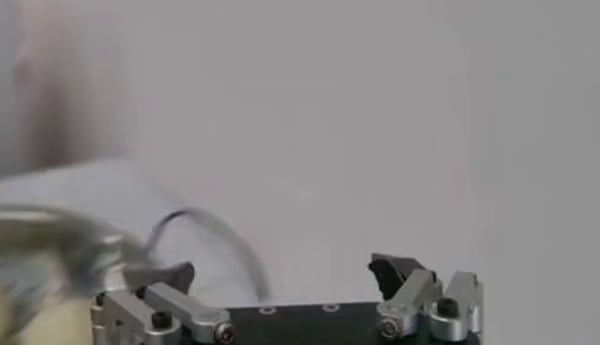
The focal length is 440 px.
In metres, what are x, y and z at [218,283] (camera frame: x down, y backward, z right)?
(0.171, -0.666, -0.127)

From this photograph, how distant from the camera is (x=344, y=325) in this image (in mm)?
154

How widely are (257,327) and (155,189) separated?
27.11 inches

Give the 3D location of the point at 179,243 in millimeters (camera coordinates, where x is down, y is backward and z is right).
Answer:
(119, -712, -202)

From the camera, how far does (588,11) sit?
0.958 feet

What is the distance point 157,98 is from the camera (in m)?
0.715

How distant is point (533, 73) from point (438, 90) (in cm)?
7.4

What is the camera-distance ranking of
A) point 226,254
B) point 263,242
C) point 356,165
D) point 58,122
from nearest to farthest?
1. point 356,165
2. point 263,242
3. point 226,254
4. point 58,122

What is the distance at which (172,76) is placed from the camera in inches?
26.46

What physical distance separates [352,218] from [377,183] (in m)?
0.057

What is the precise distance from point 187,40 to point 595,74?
50.4cm

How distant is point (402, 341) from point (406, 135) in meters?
0.282

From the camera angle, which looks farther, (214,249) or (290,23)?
(214,249)

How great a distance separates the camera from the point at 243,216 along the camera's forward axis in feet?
2.053

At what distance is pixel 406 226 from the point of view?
432 mm

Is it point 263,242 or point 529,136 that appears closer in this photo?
point 529,136

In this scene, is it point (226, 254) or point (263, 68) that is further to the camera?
point (226, 254)

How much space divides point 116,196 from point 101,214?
0.198 feet

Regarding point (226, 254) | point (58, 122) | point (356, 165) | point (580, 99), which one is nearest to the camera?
point (580, 99)

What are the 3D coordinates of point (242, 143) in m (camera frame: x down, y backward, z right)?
(-0.040, -0.589, -0.079)

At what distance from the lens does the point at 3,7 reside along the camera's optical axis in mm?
838

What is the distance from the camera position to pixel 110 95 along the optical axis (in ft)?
2.696

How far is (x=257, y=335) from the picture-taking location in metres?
0.148
